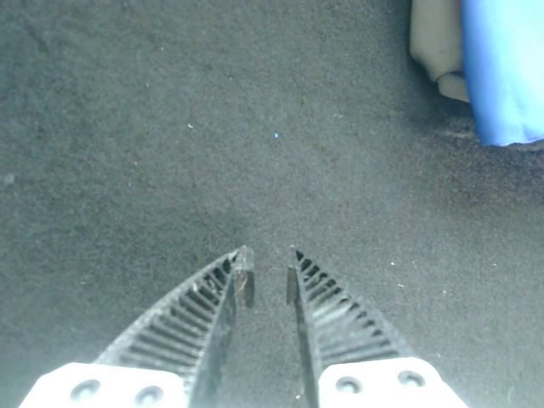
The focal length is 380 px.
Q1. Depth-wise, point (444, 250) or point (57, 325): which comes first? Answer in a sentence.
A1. That would be point (57, 325).

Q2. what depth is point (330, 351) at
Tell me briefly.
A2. 0.087 metres, roughly.

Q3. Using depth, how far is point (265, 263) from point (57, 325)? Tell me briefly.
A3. About 0.077 metres.

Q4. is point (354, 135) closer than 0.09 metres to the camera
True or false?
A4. False.

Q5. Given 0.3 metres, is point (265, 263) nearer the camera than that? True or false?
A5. True.

